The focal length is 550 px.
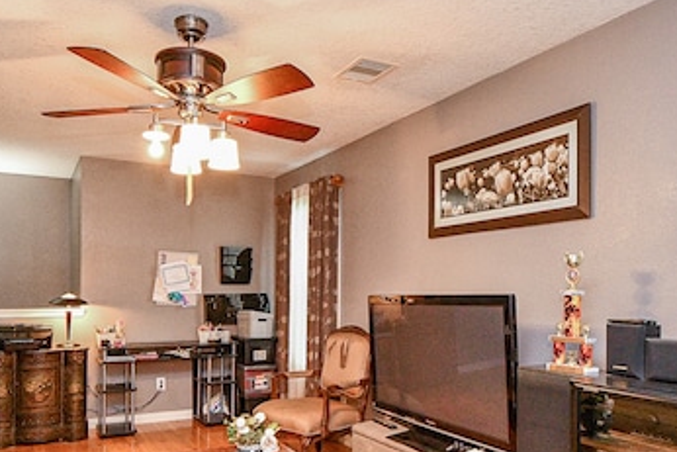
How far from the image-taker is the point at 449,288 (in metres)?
3.60

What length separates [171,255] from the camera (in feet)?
17.6

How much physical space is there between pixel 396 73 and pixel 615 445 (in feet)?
7.18

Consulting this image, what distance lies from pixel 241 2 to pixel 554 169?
1720 mm

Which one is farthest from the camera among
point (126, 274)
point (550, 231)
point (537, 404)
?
point (126, 274)

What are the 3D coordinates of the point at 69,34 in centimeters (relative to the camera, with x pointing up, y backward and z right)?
(90, -266, -129)

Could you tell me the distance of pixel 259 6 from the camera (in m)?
2.50

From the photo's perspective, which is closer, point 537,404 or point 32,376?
point 537,404

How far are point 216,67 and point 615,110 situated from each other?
1.83 metres

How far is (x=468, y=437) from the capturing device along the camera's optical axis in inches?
114

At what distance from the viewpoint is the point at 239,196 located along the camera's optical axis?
231 inches

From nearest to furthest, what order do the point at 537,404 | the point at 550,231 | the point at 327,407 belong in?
the point at 537,404, the point at 550,231, the point at 327,407

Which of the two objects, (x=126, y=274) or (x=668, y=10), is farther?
(x=126, y=274)

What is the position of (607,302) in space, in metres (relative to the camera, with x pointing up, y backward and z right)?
(-0.37, -2.65, 1.24)

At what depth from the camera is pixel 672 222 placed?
2.43 m

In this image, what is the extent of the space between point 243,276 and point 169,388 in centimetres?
137

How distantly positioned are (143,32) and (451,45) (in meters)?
1.51

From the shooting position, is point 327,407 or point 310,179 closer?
point 327,407

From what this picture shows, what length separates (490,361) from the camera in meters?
2.80

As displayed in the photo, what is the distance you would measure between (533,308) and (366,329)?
1651 mm

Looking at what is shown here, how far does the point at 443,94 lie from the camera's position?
3662 mm

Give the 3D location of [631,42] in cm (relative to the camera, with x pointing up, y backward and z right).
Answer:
(79, -266, 128)

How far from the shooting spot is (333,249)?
4768 millimetres
